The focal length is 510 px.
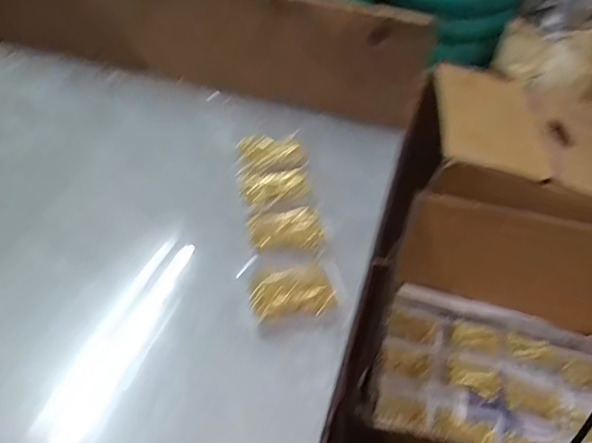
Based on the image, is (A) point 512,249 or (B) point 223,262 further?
(A) point 512,249

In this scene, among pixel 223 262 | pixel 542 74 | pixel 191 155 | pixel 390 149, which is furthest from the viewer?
pixel 542 74

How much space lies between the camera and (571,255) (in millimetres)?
676

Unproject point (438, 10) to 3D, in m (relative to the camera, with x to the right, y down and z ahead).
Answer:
(0.464, -0.687, 1.670)

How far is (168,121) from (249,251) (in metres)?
0.222

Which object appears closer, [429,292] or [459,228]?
[459,228]

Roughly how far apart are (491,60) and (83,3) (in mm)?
1417

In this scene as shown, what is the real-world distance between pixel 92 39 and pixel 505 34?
4.014 ft

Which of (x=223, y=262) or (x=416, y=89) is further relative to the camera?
(x=416, y=89)

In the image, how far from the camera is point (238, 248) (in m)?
0.475

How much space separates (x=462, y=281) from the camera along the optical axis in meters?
0.767

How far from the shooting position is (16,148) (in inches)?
22.60

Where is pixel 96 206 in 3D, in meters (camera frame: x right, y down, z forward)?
(-0.204, -0.015, 0.523)

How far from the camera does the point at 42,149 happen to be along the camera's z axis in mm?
573

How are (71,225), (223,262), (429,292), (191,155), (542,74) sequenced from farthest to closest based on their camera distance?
(542,74) > (429,292) > (191,155) > (71,225) > (223,262)

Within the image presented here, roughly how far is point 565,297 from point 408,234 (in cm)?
23.6

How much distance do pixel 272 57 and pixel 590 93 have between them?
3.461ft

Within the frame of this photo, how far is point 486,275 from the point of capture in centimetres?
73.6

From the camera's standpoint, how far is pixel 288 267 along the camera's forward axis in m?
0.451

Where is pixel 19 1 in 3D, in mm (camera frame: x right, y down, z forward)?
(-396, -315, 731)

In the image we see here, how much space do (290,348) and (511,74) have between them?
1.177 metres

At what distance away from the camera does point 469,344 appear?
0.752 meters

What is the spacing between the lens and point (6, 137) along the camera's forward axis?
23.20 inches
